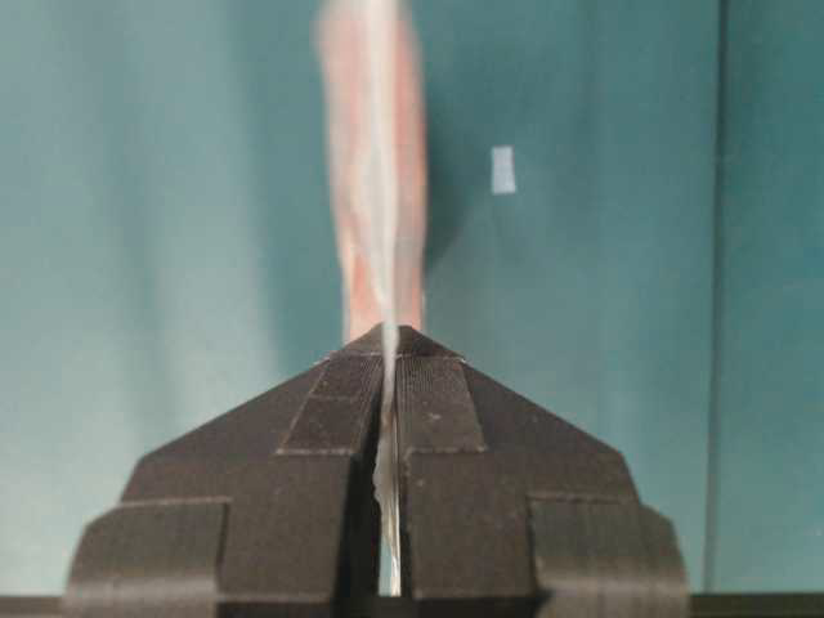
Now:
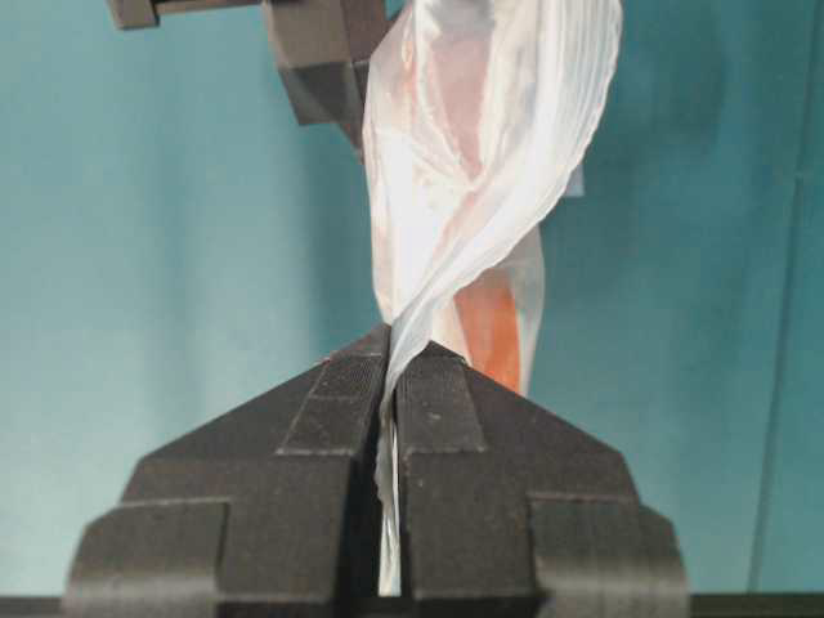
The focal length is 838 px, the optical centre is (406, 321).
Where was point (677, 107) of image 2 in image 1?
[597, 103]
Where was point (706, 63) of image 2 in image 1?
[621, 61]
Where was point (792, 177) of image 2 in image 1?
[713, 162]
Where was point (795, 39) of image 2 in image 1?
[703, 33]
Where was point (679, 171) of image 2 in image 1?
[604, 164]
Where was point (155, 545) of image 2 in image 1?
on the gripper
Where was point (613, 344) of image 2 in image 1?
[556, 330]
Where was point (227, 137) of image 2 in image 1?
[178, 156]
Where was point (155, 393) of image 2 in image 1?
[130, 398]
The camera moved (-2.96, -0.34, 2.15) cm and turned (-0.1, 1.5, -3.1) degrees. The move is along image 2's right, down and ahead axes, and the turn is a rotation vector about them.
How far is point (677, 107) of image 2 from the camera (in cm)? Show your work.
Match in image 1: (597, 103)
Lens distortion: small
Without the rotation = (597, 103) rotated by (0.1, -1.5, 3.1) degrees = (586, 113)
Parallax in x = 586 - 677 = -91 px
Pixels from centre = 586 - 406 = 180 px
Depth = (focal length * move right - pixels from centre * move ahead) / parallax = (838 * (-2.96) - 180 * 2.15) / (-91) = (-2480.48 - 387) / (-91) = -2867.48 / (-91) = 31.5 cm
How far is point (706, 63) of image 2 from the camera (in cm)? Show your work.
Match in image 1: (621, 61)
Lens distortion: small
Without the rotation = (621, 61) rotated by (0.1, -1.5, 3.1) degrees = (612, 72)
Parallax in x = 612 - 706 = -94 px
Pixels from centre = 612 - 406 = 206 px
Depth = (focal length * move right - pixels from centre * move ahead) / parallax = (838 * (-2.96) - 206 * 2.15) / (-94) = (-2480.48 - 442.9) / (-94) = -2923.38 / (-94) = 31.1 cm
